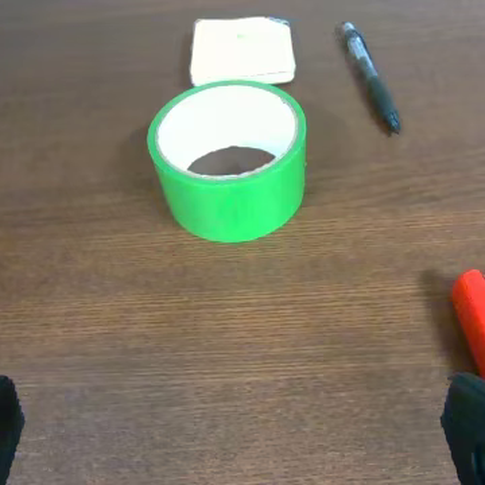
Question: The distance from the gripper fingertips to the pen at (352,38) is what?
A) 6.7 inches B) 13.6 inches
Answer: B) 13.6 inches

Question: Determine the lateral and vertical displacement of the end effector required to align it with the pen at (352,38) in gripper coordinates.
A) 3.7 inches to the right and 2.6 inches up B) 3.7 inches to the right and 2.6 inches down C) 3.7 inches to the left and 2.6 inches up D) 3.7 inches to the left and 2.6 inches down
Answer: A) 3.7 inches to the right and 2.6 inches up

